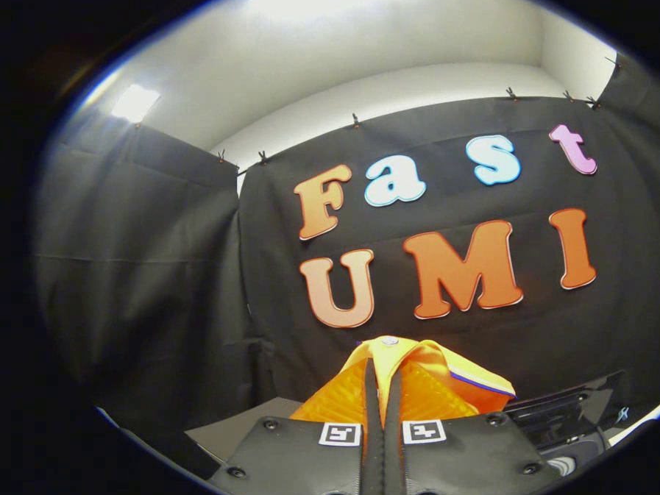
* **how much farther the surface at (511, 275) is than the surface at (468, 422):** 22.0 inches
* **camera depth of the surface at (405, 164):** 35.1 inches
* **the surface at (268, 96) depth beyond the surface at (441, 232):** 47.1 inches
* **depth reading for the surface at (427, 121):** 35.3 inches
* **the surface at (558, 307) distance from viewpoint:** 19.6 inches
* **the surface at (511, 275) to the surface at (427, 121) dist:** 33.0 inches
